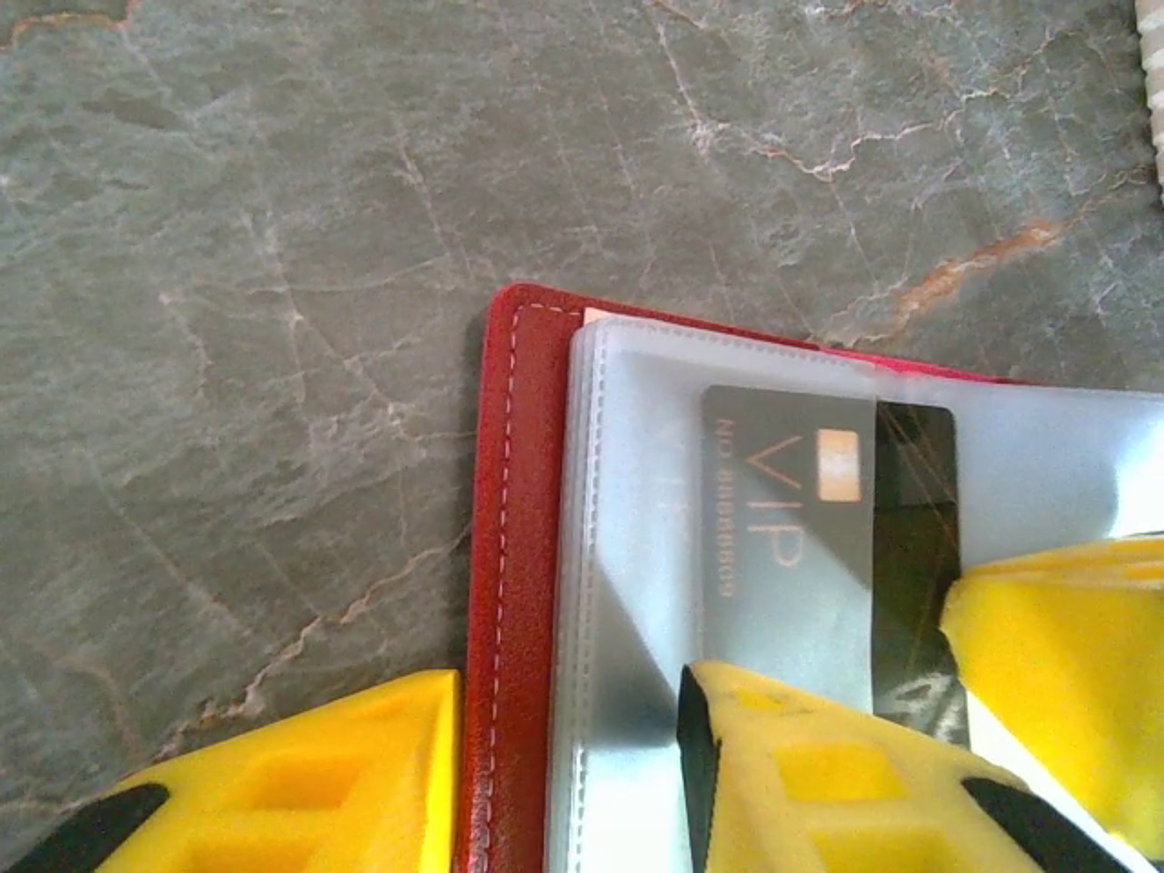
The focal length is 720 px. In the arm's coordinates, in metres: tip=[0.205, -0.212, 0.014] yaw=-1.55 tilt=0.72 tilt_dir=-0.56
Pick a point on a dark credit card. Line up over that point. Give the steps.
Dark credit card: pixel (830, 491)
Where the gripper would land: (582, 703)
Offset right in the image ≈ 0.042 m
Offset up in the image ≈ 0.028 m
Image right, in the arm's axes = (cos(yaw), sin(yaw)) = (cos(-1.55), sin(-1.55)) = (0.021, -1.000)
Image up, in the arm's axes = (-sin(yaw), cos(yaw)) = (1.000, 0.021)
Move = offset right · image right + offset up · image up = 0.042 · (0.021, -1.000) + 0.028 · (1.000, 0.021) = (0.029, -0.041) m
Goal = tip + move = (0.205, -0.212) + (0.029, -0.041) = (0.234, -0.253) m
Length of the move = √(0.029² + (-0.041)²) = 0.050 m
Lined up already (within 0.02 m)? 0.050 ≥ 0.02, so no
